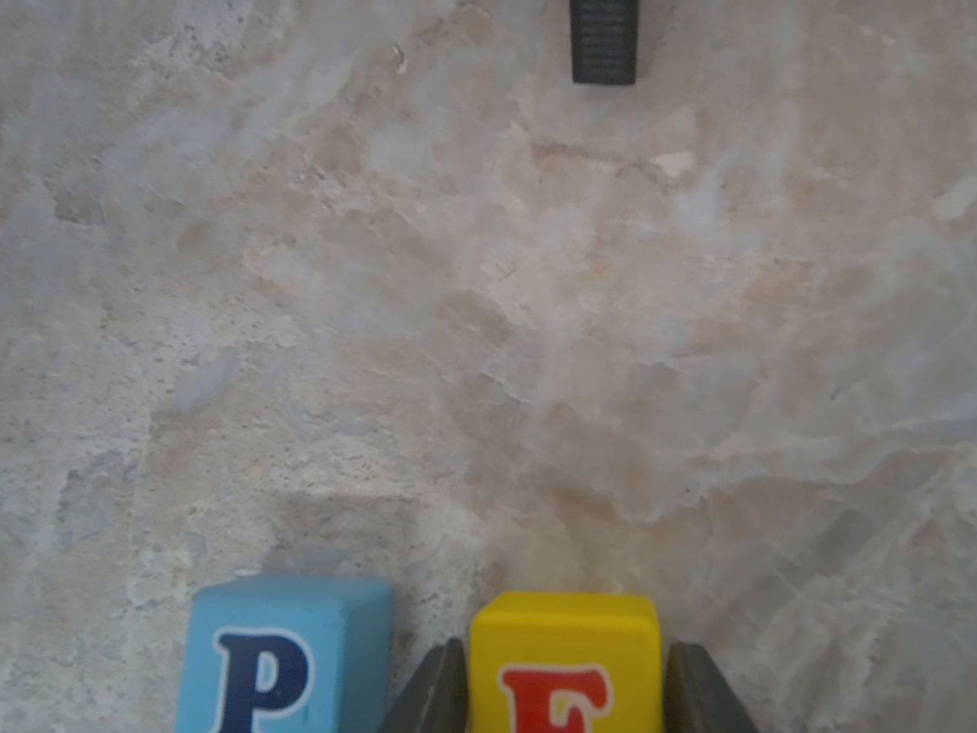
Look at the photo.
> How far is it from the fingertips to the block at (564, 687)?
0.015 m
